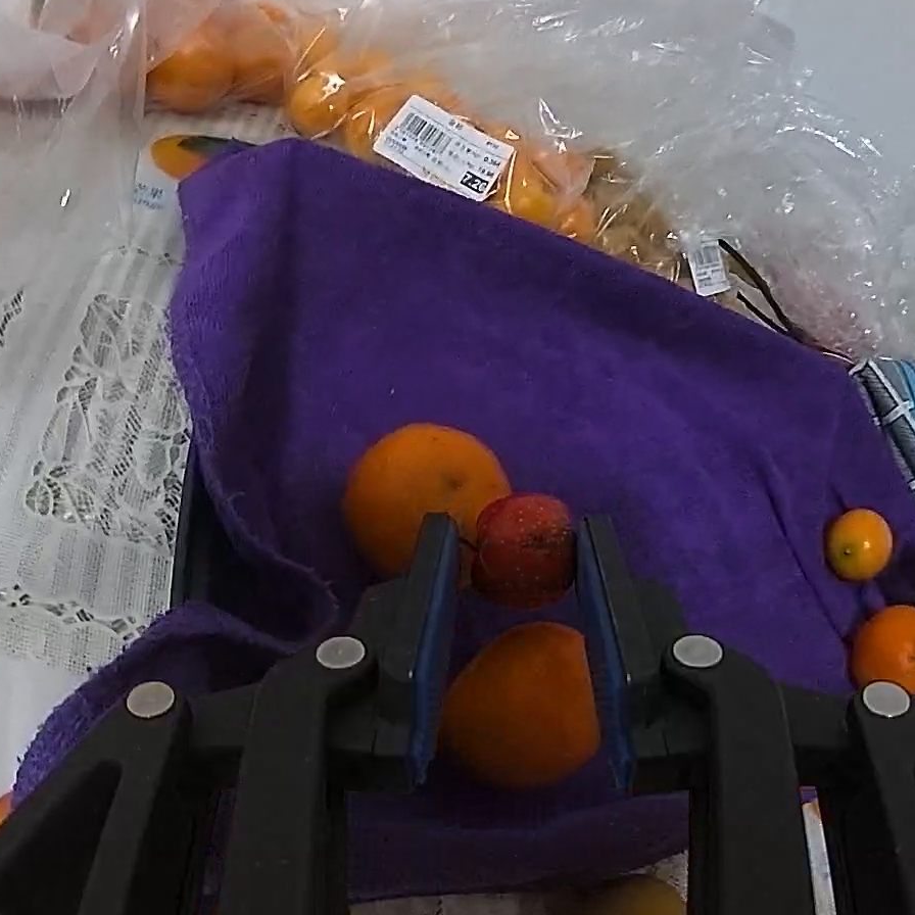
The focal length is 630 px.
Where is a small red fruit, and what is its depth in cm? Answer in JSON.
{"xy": [527, 542], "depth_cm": 11.5}
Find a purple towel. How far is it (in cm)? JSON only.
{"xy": [346, 303], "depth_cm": 20.0}
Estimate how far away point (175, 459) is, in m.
0.142
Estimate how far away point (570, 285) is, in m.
0.254
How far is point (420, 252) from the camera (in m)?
0.219
